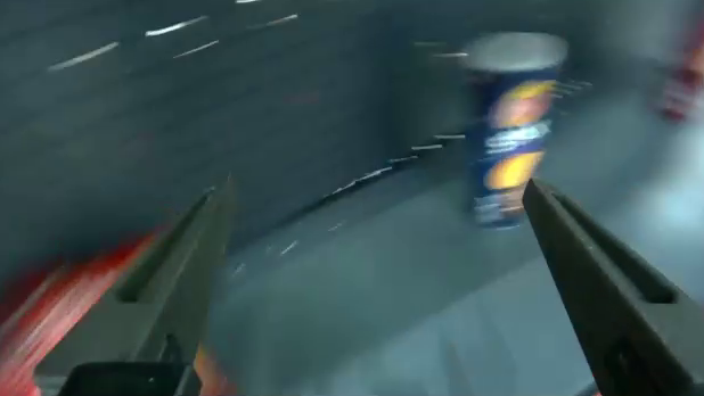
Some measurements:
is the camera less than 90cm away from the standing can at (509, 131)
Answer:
Yes.
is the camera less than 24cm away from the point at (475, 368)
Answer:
No.
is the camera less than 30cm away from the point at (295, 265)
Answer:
No.
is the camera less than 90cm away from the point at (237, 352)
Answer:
Yes.
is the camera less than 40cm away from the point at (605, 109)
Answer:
No.
